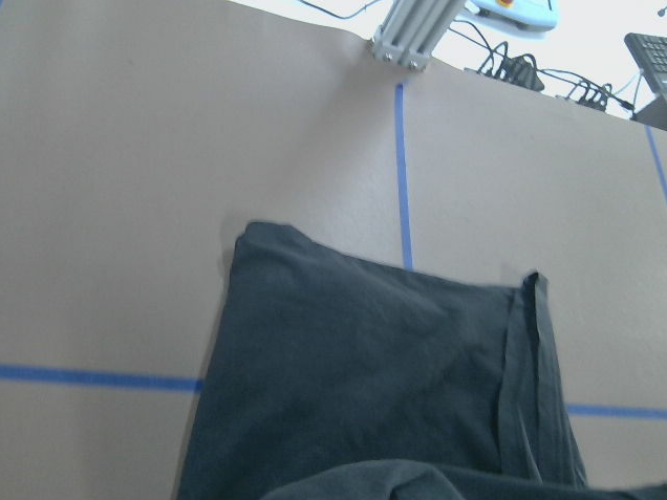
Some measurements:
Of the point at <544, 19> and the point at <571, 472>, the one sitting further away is the point at <544, 19>.
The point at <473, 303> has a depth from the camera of 47 cm.
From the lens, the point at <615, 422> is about 48 cm away.
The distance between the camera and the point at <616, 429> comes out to 47 cm.
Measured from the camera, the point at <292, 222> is 45 cm away.
